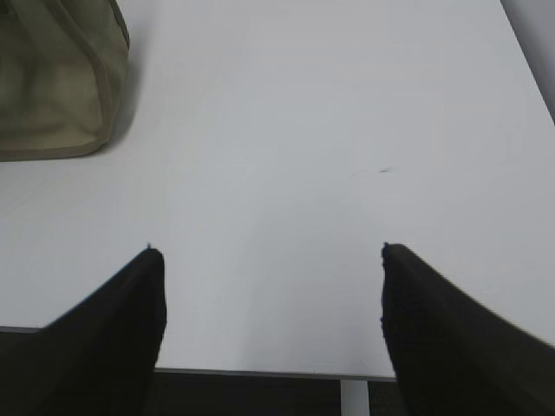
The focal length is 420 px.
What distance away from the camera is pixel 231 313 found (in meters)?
0.32

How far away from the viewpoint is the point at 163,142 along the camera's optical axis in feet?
1.36

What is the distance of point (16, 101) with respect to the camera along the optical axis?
0.37 metres

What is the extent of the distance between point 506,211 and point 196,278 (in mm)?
269

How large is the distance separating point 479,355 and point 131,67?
18.85 inches

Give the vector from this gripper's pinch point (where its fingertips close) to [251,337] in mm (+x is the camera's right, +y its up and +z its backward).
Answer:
(-19, -81, -192)

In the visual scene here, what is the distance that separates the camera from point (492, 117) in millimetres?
431

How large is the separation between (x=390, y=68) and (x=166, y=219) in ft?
0.95

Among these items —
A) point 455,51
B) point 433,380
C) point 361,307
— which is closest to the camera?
point 433,380

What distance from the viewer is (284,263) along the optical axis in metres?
0.34

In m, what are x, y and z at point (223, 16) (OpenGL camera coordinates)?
(-0.069, 0.216, -0.523)

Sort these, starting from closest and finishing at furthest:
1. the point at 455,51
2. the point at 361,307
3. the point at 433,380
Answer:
the point at 433,380 < the point at 361,307 < the point at 455,51

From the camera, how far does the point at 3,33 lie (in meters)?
0.34

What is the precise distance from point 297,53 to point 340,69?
0.05 m

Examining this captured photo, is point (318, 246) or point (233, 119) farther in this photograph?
point (233, 119)

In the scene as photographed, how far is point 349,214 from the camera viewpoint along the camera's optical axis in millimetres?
370

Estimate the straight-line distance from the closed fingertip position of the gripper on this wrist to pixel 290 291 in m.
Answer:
0.22

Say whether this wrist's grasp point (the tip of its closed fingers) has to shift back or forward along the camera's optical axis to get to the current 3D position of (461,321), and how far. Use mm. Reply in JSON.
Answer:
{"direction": "back", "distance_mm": 40}

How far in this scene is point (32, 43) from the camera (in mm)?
343

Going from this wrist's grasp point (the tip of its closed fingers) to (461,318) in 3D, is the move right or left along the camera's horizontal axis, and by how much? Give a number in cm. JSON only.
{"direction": "right", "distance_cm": 3.6}

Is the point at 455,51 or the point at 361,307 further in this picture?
the point at 455,51

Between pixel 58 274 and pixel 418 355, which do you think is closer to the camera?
pixel 418 355

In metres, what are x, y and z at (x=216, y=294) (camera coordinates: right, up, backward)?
(-0.049, -0.079, -0.331)

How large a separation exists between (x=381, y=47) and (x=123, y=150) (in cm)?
30.6

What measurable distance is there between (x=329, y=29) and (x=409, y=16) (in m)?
0.10

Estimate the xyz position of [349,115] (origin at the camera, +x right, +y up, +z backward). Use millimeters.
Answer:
(72, 78, -434)

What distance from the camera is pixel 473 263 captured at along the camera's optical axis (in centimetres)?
34.4
